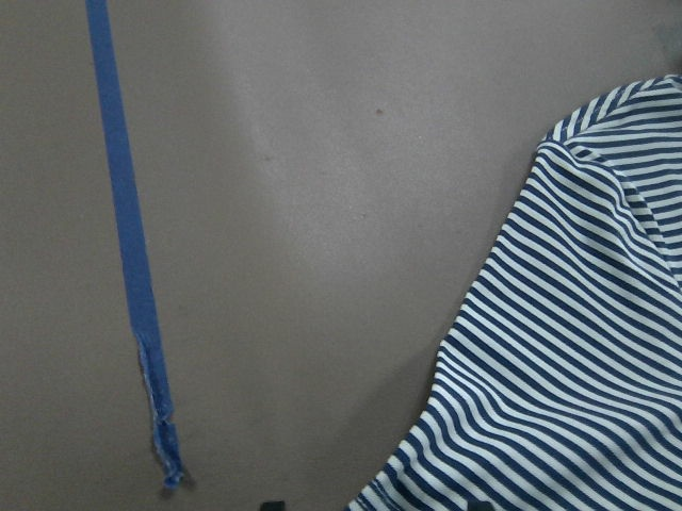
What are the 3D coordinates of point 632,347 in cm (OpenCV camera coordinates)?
(12.1, 3.7, 20.6)

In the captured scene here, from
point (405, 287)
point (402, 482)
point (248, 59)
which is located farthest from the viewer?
point (248, 59)

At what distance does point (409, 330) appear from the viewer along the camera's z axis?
0.661 ft

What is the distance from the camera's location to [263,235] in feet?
0.687

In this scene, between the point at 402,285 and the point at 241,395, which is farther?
the point at 402,285

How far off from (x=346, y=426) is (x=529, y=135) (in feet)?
0.547

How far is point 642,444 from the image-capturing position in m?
0.187

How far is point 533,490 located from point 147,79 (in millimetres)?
238

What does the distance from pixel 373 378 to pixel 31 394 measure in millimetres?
124

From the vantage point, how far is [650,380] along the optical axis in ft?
0.660

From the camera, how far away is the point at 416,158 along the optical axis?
0.234 metres

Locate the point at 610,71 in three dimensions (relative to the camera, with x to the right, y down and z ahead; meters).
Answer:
(0.147, -0.102, 0.271)

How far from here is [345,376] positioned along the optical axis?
7.54 inches

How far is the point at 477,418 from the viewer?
0.186m

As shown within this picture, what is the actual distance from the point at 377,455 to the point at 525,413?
0.060 metres

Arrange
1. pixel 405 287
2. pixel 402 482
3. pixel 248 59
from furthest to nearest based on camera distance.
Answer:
pixel 248 59 > pixel 405 287 > pixel 402 482

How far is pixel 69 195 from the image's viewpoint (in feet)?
0.676

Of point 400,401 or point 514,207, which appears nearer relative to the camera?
point 400,401

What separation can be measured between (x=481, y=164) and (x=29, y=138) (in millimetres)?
203

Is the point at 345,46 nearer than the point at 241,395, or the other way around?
the point at 241,395

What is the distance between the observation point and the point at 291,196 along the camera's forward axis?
0.715 feet

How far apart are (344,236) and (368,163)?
3.9cm

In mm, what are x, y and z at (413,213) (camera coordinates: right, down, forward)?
(32, -20, 222)
